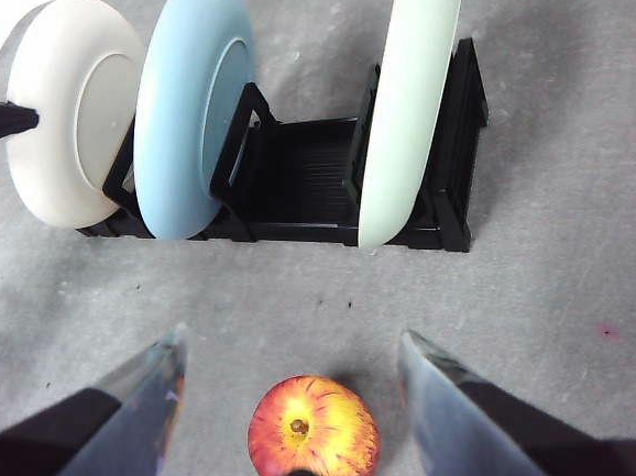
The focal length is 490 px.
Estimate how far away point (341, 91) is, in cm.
46.9
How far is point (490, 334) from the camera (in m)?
0.31
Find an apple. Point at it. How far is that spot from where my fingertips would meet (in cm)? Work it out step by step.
Where the fingertips would meet: at (293, 342), depth ≈ 13.4 cm
Apple: at (313, 430), depth ≈ 27.0 cm
Forward = object depth - fingertip depth = 27.0 - 13.4 = 13.6 cm
Right of the fingertips ≈ 1.1 cm
Down from the fingertips ≈ 7.4 cm
Total distance = sqrt(forward^2 + right^2 + down^2) = sqrt(13.6^2 + 1.1^2 + 7.4^2) = 15.5 cm
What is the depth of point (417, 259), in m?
0.36
